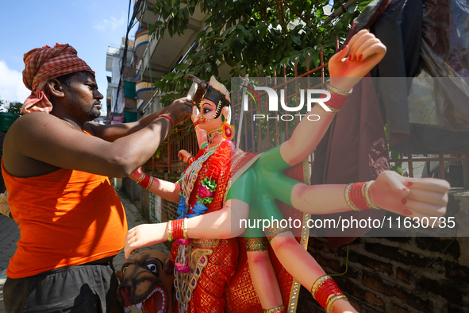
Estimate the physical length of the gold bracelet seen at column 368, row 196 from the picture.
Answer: Around 6.6 centimeters, longest side.
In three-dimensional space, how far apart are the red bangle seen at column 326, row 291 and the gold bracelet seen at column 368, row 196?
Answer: Roughly 30.2 centimeters in a straight line.
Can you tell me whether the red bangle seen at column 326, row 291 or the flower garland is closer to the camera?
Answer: The red bangle, I think.
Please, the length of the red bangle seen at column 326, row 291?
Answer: I make the red bangle seen at column 326, row 291 about 7.3 centimeters.
